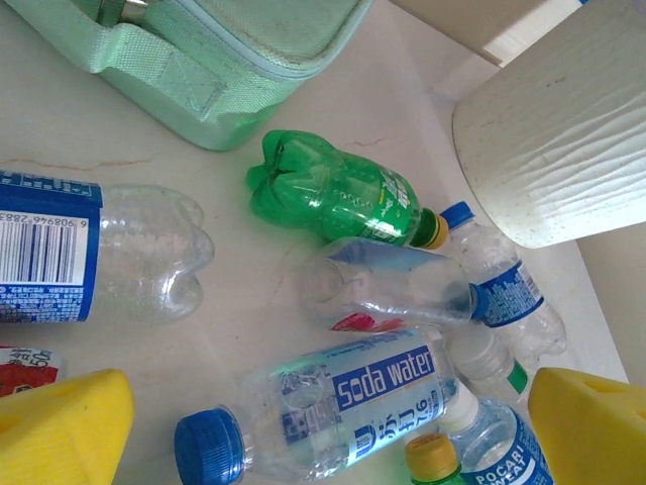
Taking the mint-green pouch as zero, is the gripper's sideways error toward the camera's left or right?
Right
If this photo were mirrored left to right, would the mint-green pouch end up on the left half?
No
